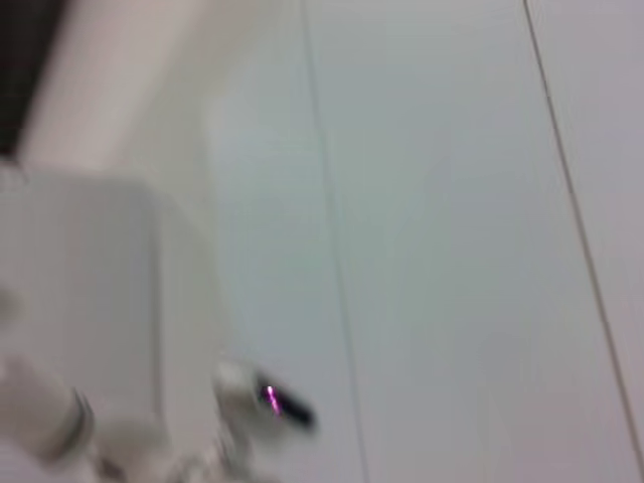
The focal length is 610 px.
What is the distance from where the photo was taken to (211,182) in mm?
1152

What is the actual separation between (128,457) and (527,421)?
0.38 metres

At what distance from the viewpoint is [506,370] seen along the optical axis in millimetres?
625

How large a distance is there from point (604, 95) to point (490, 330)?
255 mm

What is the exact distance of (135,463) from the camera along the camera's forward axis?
537mm

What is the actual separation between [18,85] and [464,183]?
2.30 meters

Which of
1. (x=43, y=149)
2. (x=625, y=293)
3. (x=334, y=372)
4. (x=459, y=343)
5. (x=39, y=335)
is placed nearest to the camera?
(x=625, y=293)

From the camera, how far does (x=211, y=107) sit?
116.6 cm

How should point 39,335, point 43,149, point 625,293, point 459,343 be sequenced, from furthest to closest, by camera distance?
point 43,149 > point 39,335 > point 459,343 > point 625,293

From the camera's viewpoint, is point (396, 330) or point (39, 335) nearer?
point (396, 330)

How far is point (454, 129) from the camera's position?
690 mm

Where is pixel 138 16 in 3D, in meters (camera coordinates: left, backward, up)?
(0.462, -1.494, 0.551)

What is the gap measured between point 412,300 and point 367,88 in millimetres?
289

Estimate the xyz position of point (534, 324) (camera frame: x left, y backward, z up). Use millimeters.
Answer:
(-203, -603, -80)

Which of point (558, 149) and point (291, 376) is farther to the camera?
point (291, 376)

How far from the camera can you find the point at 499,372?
631 millimetres

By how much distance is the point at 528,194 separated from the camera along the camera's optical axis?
612mm

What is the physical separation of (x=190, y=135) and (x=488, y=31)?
2.402ft

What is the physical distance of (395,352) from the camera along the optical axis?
29.56 inches

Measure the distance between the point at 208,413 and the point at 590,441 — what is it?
28.64 inches

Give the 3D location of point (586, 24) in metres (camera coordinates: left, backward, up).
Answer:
(-0.237, -0.566, 0.201)

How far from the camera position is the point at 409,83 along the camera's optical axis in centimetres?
74.7

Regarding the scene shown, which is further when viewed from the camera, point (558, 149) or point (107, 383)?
point (107, 383)
